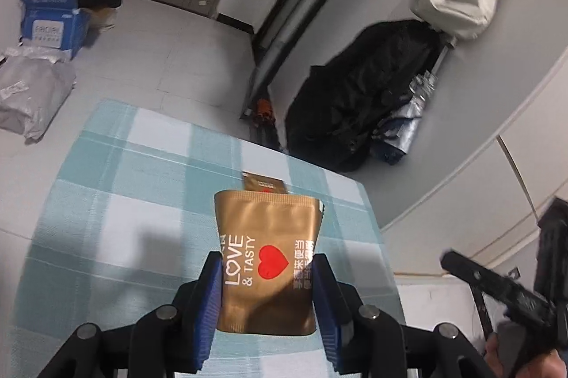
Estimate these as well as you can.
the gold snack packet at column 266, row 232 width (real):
37 mm
